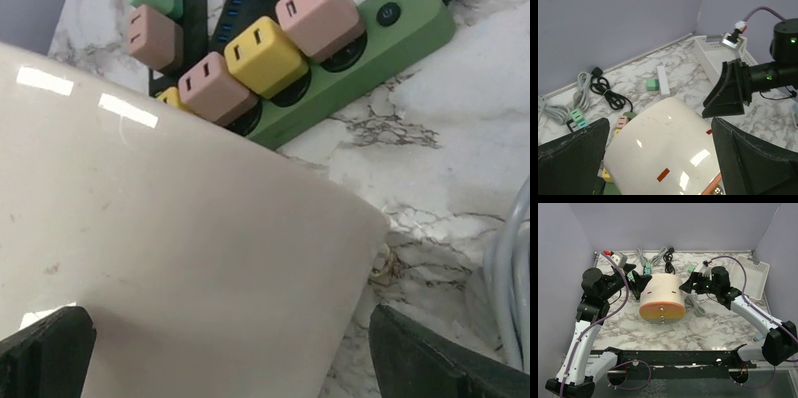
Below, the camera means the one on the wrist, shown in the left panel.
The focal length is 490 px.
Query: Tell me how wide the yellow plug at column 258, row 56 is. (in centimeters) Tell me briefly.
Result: Probably around 4.3 cm.
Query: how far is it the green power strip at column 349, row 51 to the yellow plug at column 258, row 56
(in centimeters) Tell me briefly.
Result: Just about 6.2 cm.
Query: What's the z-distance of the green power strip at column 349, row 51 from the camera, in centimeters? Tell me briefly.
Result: I'd say 32.3 cm.
